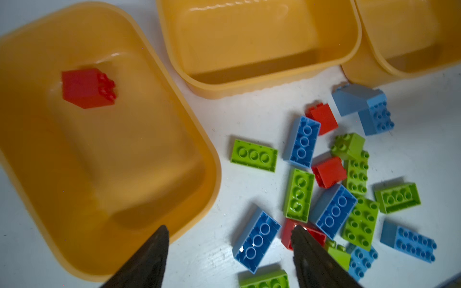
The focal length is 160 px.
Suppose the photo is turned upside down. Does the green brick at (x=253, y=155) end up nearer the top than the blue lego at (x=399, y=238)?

No.

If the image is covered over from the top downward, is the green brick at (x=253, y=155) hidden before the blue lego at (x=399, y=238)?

Yes.

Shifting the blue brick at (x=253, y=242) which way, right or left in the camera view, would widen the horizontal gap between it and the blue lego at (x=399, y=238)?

Left.

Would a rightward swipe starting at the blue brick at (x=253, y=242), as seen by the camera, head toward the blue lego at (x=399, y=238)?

Yes.

